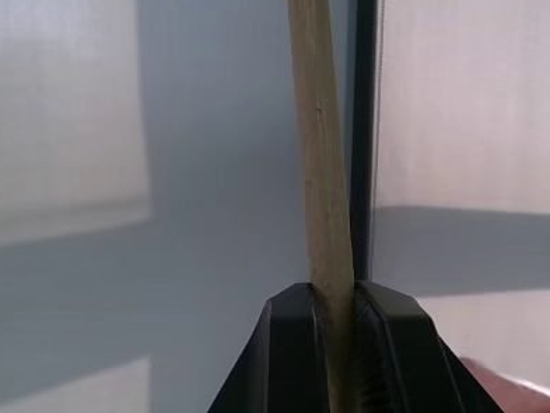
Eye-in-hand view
Range to the surface at [319, 206]?

10.1 centimeters.

Quick one: the surface at [311, 97] nearer the lens than the surface at [424, 332]?

No.

How much distance separates the camera from the surface at [447, 55]?

95.3 centimeters.

